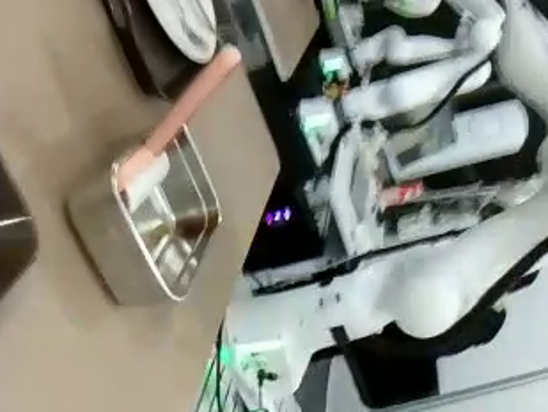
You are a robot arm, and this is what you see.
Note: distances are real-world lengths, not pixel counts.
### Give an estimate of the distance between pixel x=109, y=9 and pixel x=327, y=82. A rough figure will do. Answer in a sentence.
Measured in 3D, the distance from pixel x=109, y=9 to pixel x=327, y=82 is 191 cm.

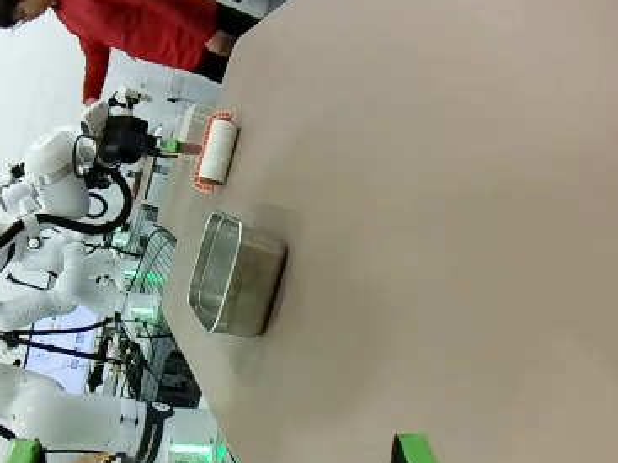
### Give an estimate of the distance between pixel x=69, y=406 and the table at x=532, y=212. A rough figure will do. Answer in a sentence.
Measured in 3D, the distance from pixel x=69, y=406 to the table at x=532, y=212 is 95 cm.

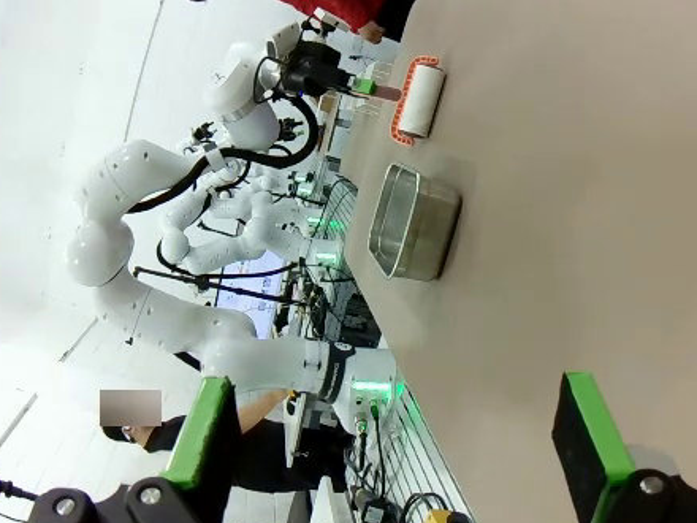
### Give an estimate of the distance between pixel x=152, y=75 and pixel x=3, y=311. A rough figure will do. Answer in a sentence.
Measured in 3D, the distance from pixel x=152, y=75 to pixel x=3, y=311 is 252 cm.

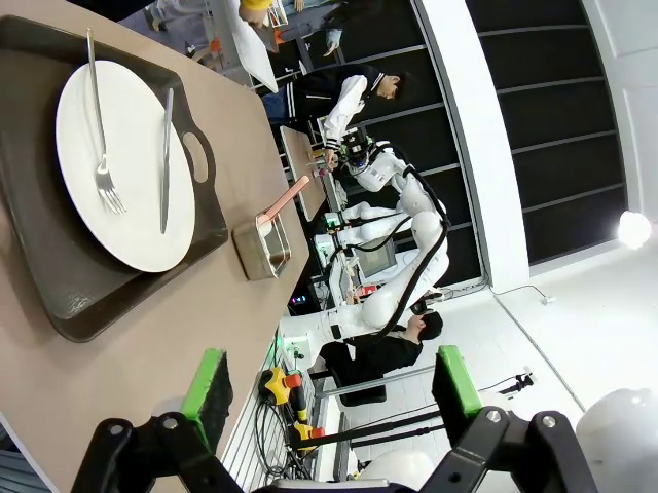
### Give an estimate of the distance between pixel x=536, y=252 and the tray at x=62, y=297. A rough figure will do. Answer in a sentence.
Measured in 3D, the distance from pixel x=536, y=252 to the tray at x=62, y=297 is 535 cm.

